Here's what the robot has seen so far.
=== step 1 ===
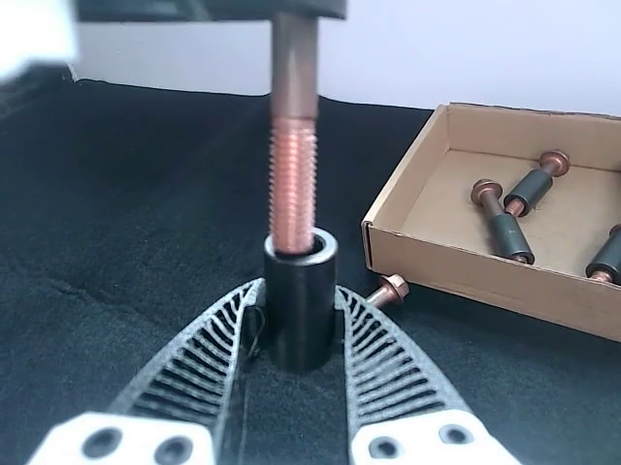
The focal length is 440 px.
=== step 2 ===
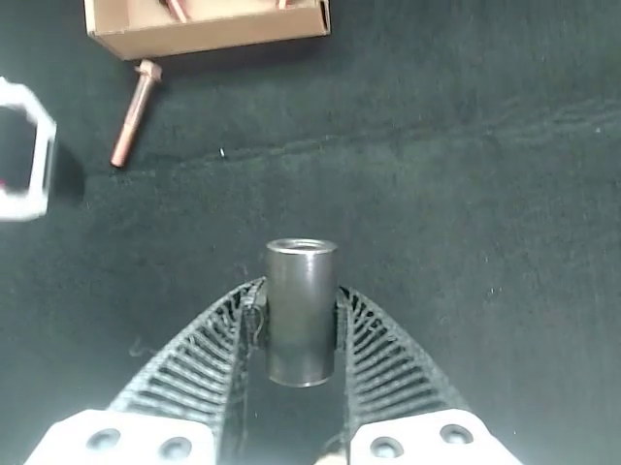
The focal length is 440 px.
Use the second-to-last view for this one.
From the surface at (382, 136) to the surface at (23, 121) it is 482 mm.
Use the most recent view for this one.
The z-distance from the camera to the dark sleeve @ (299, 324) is 123 mm.
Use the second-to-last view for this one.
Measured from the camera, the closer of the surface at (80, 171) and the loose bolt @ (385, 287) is the loose bolt @ (385, 287).
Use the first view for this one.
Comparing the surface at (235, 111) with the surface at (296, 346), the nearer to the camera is the surface at (296, 346).
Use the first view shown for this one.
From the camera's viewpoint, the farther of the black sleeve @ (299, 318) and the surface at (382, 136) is the surface at (382, 136).
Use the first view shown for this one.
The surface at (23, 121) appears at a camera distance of 582 mm.
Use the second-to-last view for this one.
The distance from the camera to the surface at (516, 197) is 285 mm.
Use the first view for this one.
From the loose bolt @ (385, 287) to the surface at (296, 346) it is 138 mm.
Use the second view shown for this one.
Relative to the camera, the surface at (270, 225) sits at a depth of 309 mm.
